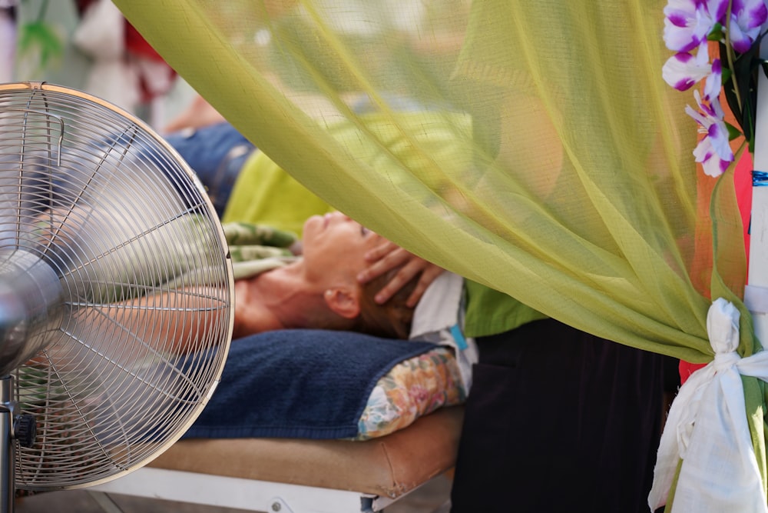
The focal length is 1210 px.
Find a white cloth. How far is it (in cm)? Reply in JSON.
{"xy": [445, 321], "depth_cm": 240.9}
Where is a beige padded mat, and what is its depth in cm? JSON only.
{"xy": [329, 458], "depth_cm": 211.0}
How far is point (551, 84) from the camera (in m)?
1.76
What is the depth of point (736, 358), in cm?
174.7
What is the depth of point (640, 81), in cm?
179.7
